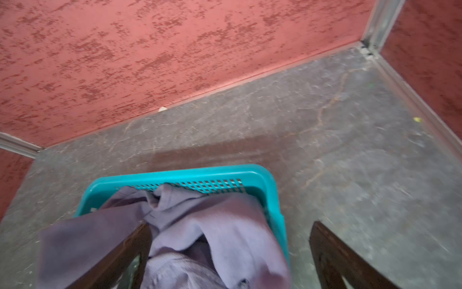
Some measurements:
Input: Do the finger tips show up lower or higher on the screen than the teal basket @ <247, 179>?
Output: Lower
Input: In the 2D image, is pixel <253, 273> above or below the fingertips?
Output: Below
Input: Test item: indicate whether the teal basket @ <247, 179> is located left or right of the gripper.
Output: Right
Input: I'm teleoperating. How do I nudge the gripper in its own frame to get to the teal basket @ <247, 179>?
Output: Right: 2.8 centimeters / down: 7.0 centimeters / forward: 13.5 centimeters
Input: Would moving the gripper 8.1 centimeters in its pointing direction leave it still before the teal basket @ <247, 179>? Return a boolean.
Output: True
